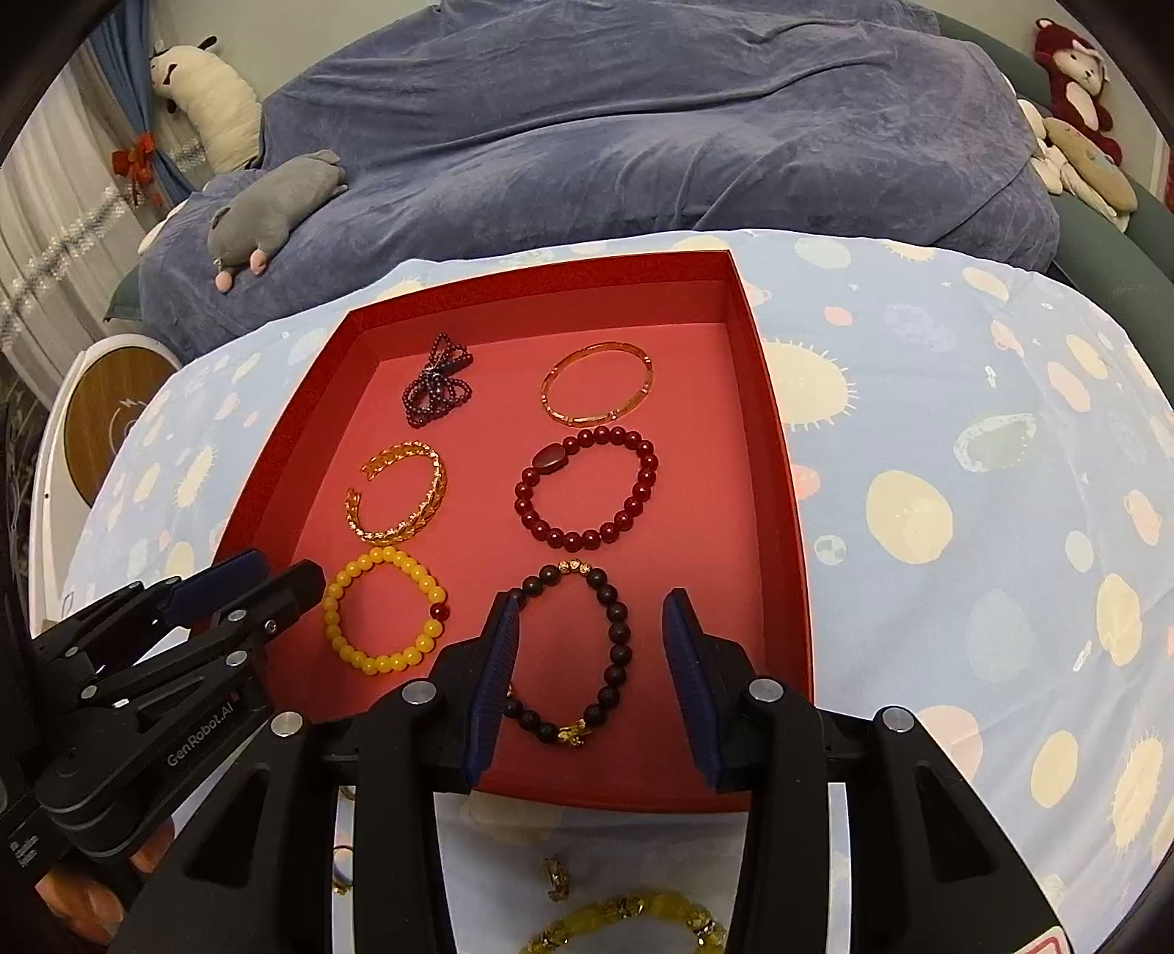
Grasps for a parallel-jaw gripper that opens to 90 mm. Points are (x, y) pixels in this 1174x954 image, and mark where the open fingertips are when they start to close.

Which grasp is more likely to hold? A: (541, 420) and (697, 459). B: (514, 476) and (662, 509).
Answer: B

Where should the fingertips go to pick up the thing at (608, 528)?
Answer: [[506, 460], [683, 508]]

